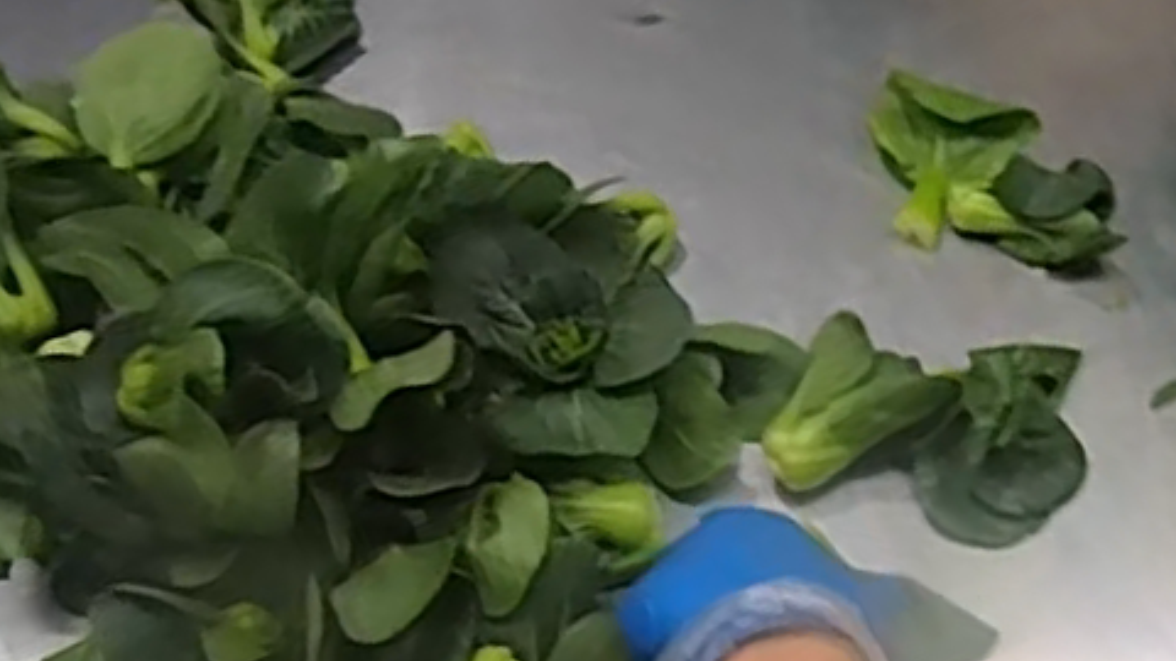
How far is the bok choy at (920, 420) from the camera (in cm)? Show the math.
Edges: (760, 425), (1085, 478)
True span ≈ 14.2 cm
Span in pixels = sqrt((1085 - 760)^2 + (478 - 425)^2) = 329 px
Focal length ≈ 1430 px
Distance = focal length * true span / span in pixels = 1430 * 14.2 / 329 = 61.7 cm
